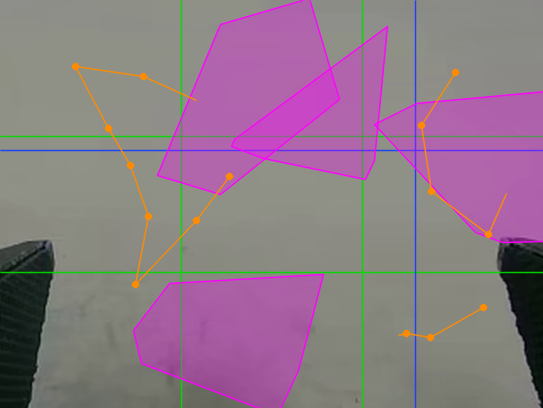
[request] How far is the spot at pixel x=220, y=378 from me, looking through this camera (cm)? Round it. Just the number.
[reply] 15
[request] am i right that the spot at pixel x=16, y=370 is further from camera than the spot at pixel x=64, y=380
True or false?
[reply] False
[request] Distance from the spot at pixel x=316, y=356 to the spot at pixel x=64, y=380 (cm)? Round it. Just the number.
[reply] 6
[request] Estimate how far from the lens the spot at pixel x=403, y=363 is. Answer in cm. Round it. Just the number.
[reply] 15
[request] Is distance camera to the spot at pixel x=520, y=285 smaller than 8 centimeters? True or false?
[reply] False
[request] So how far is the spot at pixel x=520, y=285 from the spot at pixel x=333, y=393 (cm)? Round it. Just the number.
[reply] 6
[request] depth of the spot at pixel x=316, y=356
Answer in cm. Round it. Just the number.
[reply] 15
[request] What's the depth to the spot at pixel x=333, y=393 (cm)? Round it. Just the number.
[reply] 15
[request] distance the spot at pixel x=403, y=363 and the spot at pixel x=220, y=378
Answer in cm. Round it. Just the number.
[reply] 4
